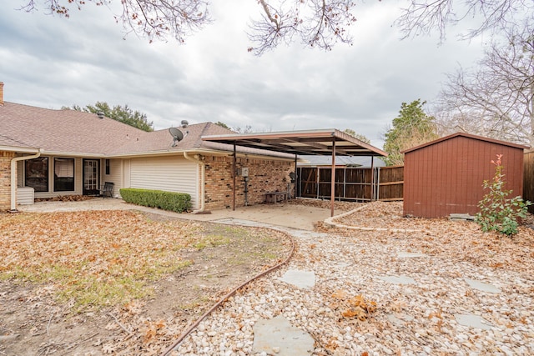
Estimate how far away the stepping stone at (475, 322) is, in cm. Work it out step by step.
Edges: (455, 319), (491, 325)
True span ~ 33.5 cm
Apparent span = sqrt((491 - 455)**2 + (325 - 319)**2) = 36 px
Focal length ~ 260 px
Distance = focal length * true span / apparent span = 260 * 33.5 / 36 = 241.9 cm
